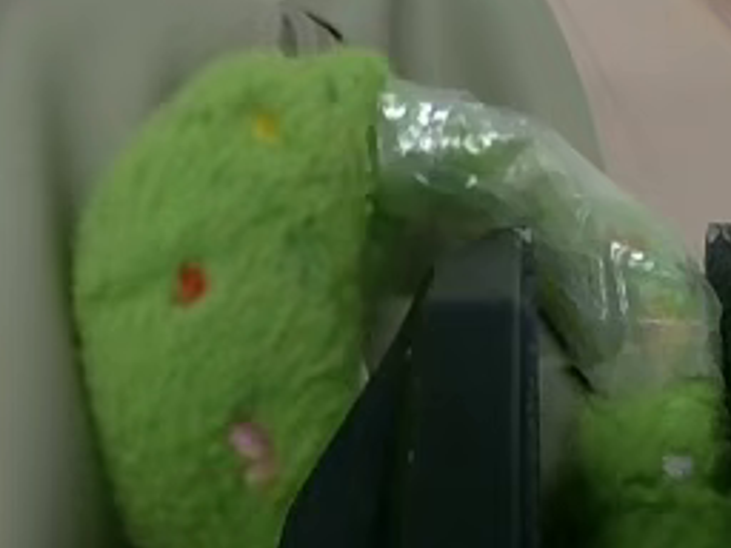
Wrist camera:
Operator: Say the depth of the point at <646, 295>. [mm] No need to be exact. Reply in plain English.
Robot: The distance between the lens and the point at <646, 295> is 91 mm.
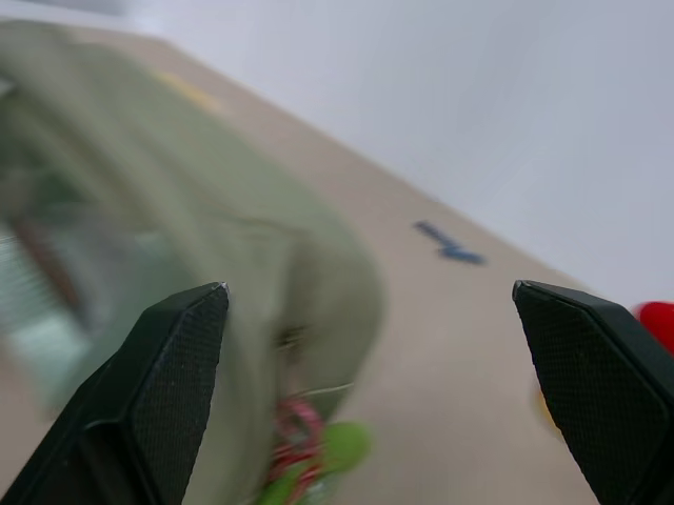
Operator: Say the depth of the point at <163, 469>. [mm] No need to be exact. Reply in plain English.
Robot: The distance between the lens and the point at <163, 469> is 66 mm.
